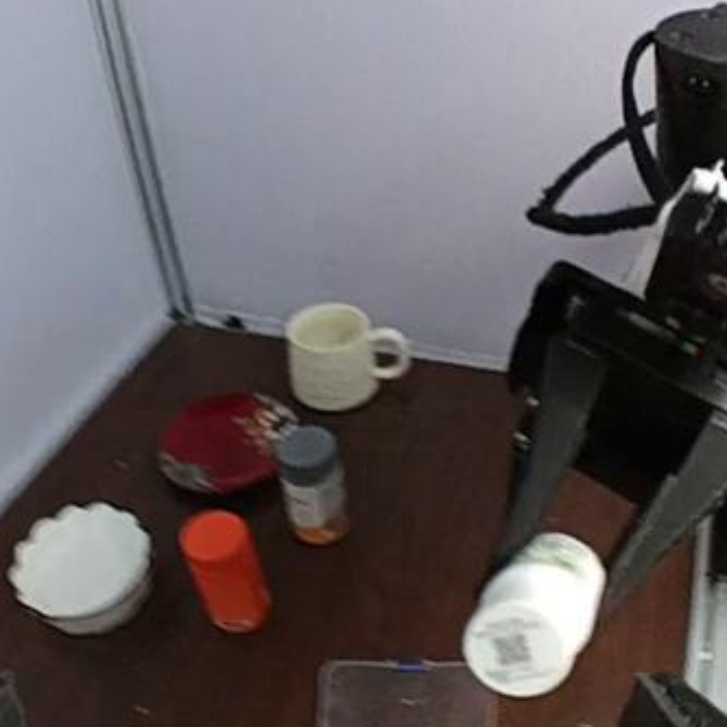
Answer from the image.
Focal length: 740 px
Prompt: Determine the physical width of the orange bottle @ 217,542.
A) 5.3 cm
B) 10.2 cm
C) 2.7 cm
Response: A

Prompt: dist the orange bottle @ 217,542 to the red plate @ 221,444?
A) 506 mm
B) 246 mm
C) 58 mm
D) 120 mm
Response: B

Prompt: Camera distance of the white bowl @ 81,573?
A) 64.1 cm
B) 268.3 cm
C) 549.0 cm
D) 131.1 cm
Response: A

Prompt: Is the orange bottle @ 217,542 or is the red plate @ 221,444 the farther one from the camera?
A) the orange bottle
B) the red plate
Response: B

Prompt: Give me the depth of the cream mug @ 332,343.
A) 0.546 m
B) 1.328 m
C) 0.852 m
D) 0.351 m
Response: C

